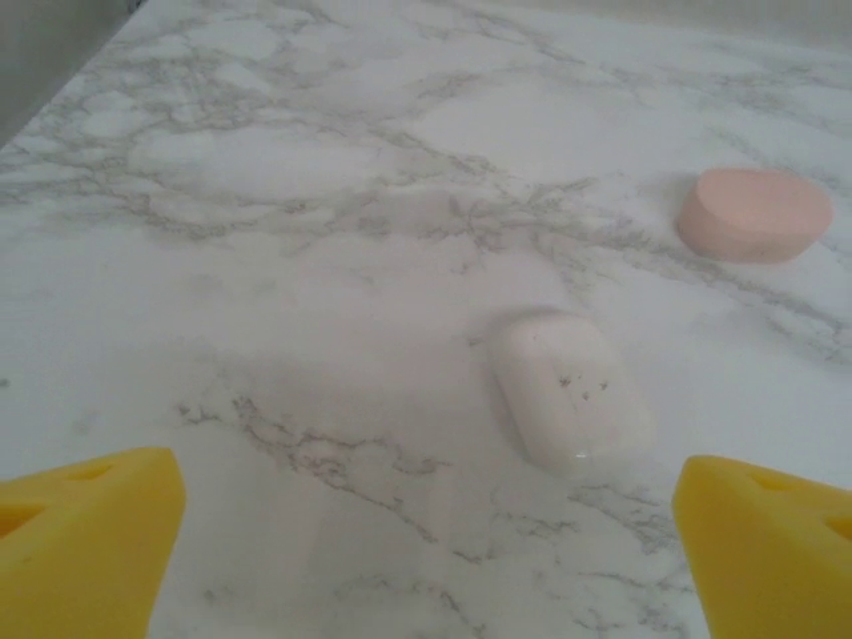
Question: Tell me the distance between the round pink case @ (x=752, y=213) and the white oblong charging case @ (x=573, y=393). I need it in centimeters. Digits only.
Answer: 12.4

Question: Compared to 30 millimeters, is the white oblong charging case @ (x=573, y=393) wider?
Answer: yes

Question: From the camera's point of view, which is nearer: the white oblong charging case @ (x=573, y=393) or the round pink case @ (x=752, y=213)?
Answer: white oblong charging case

